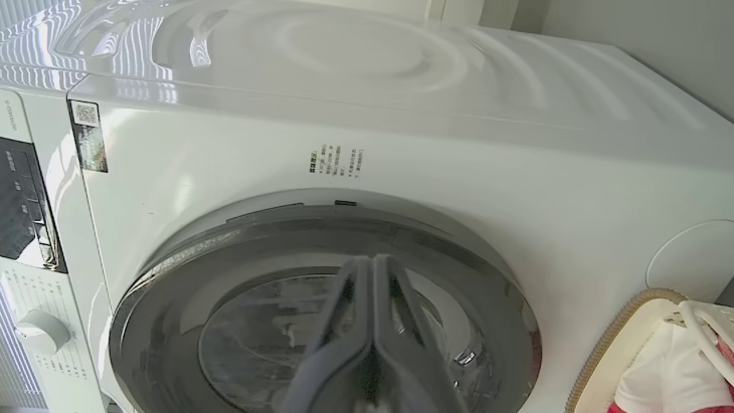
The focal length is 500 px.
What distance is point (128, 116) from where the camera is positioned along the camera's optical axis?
425mm

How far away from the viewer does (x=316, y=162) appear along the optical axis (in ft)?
1.493

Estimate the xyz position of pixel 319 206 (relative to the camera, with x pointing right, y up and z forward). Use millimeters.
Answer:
(-45, 0, 447)

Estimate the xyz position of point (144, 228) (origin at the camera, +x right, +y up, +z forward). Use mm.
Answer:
(-224, -22, 488)

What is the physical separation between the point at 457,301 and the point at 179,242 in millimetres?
279

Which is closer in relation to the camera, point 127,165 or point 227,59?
point 127,165

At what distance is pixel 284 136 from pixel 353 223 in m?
0.099

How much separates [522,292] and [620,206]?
0.129 m

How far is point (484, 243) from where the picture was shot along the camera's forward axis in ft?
1.610

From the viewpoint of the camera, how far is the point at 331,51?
24.47 inches

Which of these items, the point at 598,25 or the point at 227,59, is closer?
the point at 227,59

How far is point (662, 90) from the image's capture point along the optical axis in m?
0.676

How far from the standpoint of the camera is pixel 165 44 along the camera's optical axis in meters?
0.553

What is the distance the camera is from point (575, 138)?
481mm

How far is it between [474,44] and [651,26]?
0.290 metres

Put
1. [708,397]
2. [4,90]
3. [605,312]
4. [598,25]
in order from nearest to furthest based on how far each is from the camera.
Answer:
[4,90], [708,397], [605,312], [598,25]

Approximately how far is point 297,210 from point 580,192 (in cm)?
27.3

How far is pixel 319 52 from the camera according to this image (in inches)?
24.19

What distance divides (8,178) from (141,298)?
0.549ft

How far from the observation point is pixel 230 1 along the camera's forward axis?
2.515ft

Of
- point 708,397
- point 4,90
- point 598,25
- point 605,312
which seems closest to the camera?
point 4,90

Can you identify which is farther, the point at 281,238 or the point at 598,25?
the point at 598,25

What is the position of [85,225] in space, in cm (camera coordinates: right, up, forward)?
(-28.1, -1.9, 48.3)
